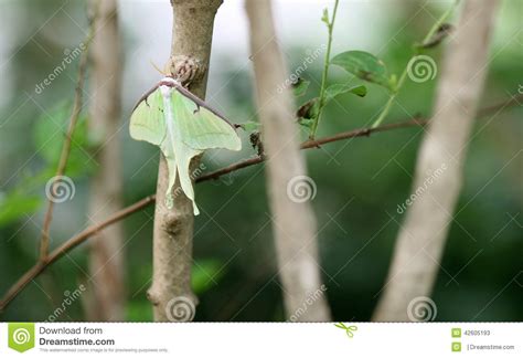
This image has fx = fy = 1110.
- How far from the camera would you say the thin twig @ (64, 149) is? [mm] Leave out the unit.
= 975
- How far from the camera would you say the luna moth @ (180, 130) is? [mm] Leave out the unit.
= 905
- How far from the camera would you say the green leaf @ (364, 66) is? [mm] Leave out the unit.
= 917
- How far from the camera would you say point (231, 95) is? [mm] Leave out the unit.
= 1245
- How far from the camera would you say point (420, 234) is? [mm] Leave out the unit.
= 807
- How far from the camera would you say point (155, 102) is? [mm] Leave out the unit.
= 916
